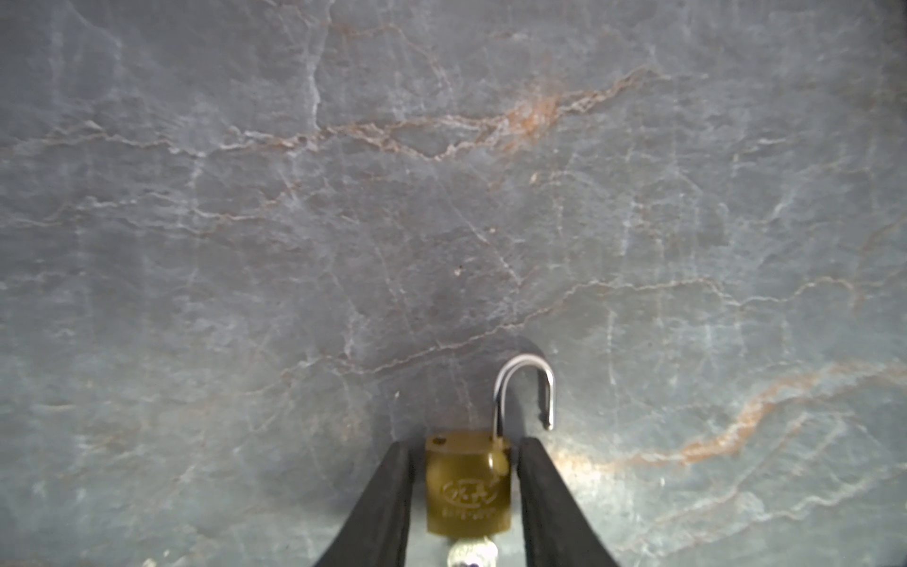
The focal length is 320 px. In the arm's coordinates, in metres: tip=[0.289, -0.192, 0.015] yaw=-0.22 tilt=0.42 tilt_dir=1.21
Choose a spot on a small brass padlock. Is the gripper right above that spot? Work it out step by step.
Small brass padlock: pixel (466, 490)
Spot straight below the gripper: (456, 463)
Gap right in the picture ≈ 0.002 m
Gap up in the picture ≈ -0.005 m
Picture right, in the arm's axes = (cos(yaw), sin(yaw)) = (cos(-0.22), sin(-0.22)) = (0.976, -0.218)
Picture up, in the arm's axes = (-sin(yaw), cos(yaw)) = (0.218, 0.976)
Move = gap right · picture right + gap up · picture up = 0.002 · (0.976, -0.218) + (-0.005) · (0.218, 0.976) = (0.001, -0.005) m
New position = tip + move = (0.289, -0.192) + (0.001, -0.005) = (0.290, -0.197) m
Distance to move = √(0.001² + (-0.005)²) = 0.005 m
Lined up (within 0.02 m)? 0.005 < 0.02, so yes
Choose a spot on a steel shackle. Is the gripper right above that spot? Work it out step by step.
Steel shackle: pixel (525, 388)
Spot straight below the gripper: (456, 463)
Gap right in the picture ≈ 0.022 m
Gap up in the picture ≈ 0.018 m
Picture right, in the arm's axes = (cos(yaw), sin(yaw)) = (cos(-0.22), sin(-0.22)) = (0.976, -0.218)
Picture up, in the arm's axes = (-sin(yaw), cos(yaw)) = (0.218, 0.976)
Move = gap right · picture right + gap up · picture up = 0.022 · (0.976, -0.218) + 0.018 · (0.218, 0.976) = (0.025, 0.013) m
New position = tip + move = (0.289, -0.192) + (0.025, 0.013) = (0.314, -0.179) m
Distance to move = √(0.025² + 0.013²) = 0.028 m
Lined up (within 0.02 m)? 0.028 ≥ 0.02, so no
